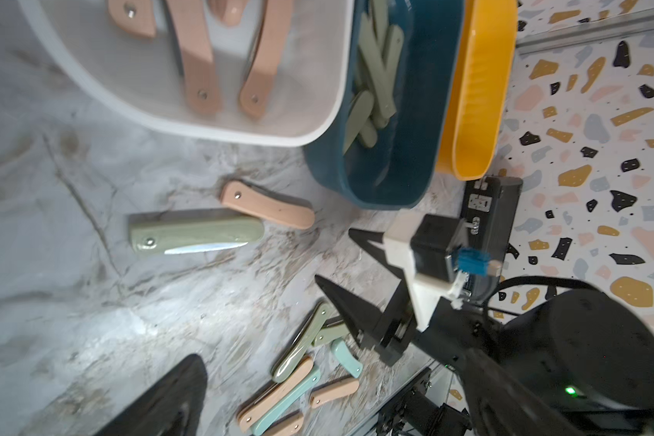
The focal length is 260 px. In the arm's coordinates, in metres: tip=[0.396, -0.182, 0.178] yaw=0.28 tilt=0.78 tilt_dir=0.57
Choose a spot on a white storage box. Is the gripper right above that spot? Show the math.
White storage box: at (123, 68)
Going straight down, the gripper lands at: (195, 244)
Offset right in the picture ≈ -0.027 m
Offset up in the picture ≈ 0.113 m
Picture right, in the arm's axes = (cos(yaw), sin(yaw)) = (cos(0.28), sin(0.28)) = (0.961, 0.276)
Picture up, in the arm's axes = (-sin(yaw), cos(yaw)) = (-0.276, 0.961)
Move = offset right * picture right + offset up * picture up = -0.027 * (0.961, 0.276) + 0.113 * (-0.276, 0.961) = (-0.057, 0.101) m
Target = tip + move = (0.396, -0.182) + (-0.057, 0.101) = (0.339, -0.081) m
Length of the move = sqrt((-0.057)^2 + 0.101^2) = 0.116 m
Lined up (within 0.02 m)? 0.116 >= 0.02, so no
